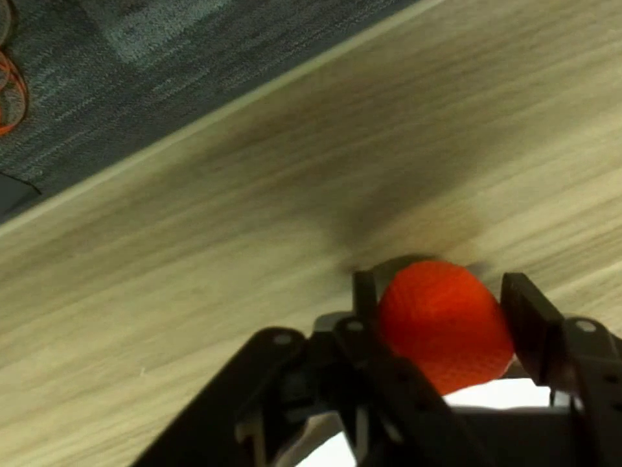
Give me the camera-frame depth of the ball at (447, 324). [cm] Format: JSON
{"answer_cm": 14.5}

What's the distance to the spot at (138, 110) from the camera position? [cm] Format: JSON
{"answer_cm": 125.1}

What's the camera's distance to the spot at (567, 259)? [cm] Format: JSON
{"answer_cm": 18.5}

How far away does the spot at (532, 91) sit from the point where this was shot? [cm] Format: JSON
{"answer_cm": 15.1}

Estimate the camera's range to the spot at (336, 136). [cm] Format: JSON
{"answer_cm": 15.6}

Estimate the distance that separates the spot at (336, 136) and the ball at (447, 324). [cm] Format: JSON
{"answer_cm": 7.0}

